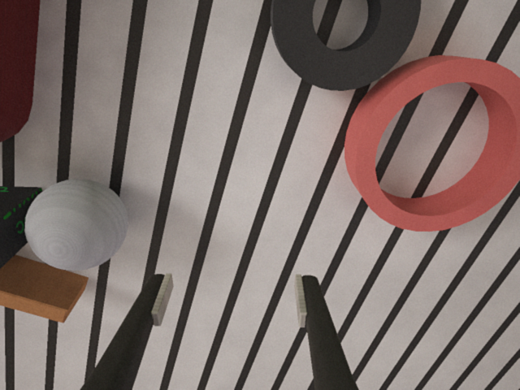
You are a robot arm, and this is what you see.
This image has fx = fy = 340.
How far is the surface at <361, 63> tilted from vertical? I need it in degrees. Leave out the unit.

90

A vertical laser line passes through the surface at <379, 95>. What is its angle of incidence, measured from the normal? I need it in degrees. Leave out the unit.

90

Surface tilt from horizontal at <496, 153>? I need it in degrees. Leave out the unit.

90

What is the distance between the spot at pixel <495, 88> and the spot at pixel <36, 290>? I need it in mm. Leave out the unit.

286

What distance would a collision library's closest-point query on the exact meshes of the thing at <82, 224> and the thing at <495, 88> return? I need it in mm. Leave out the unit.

133

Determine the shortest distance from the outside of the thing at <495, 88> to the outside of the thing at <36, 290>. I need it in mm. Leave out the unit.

192

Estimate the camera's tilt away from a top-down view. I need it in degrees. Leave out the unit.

26

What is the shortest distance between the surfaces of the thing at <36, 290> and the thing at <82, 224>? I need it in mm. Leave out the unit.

34

